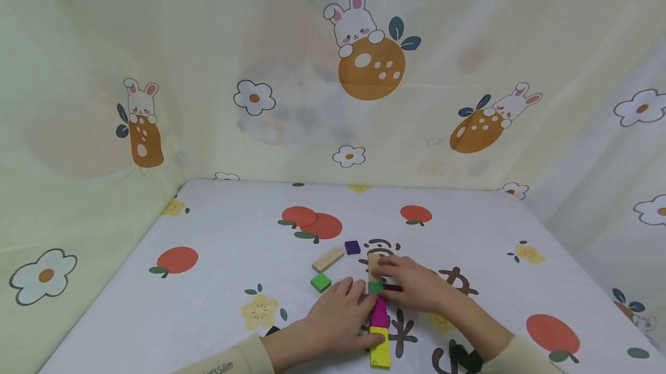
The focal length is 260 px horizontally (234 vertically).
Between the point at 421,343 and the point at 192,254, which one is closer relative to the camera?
the point at 421,343

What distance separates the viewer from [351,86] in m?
0.547

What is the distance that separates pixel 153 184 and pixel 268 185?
290mm

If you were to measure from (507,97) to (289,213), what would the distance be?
0.605m

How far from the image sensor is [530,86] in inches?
22.33

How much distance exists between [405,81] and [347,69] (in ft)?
0.409

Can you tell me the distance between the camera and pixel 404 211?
2.318 ft

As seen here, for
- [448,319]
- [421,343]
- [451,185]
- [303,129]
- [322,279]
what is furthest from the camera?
[451,185]

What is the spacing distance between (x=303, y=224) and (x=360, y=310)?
289mm

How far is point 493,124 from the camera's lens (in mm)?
635

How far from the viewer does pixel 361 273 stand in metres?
0.535

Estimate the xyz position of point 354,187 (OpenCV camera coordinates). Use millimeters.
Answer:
(100, 2, 780)

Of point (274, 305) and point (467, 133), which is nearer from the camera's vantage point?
point (274, 305)

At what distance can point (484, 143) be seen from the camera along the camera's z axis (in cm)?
68.2

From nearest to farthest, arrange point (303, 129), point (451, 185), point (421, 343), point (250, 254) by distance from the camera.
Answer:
1. point (421, 343)
2. point (250, 254)
3. point (303, 129)
4. point (451, 185)

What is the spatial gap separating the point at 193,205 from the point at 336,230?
390mm

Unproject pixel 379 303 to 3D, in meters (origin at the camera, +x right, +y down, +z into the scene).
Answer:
(0.105, 0.237, 0.470)

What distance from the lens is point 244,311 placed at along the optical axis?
468mm

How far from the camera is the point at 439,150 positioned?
2.281 feet

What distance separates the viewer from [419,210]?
2.326ft

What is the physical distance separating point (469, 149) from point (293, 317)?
0.631m

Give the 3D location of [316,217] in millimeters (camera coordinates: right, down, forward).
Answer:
(-16, 89, 670)
